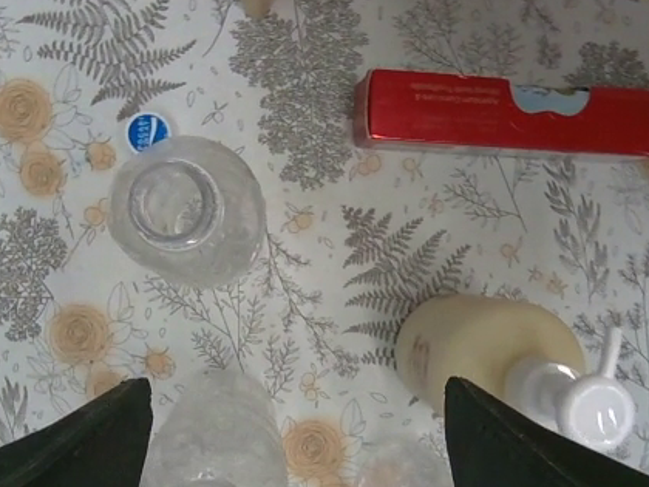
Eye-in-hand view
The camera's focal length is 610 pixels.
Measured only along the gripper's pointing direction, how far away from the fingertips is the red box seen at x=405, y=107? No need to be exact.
24 centimetres
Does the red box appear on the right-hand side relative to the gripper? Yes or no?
Yes
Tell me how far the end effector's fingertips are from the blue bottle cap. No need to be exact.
28 centimetres
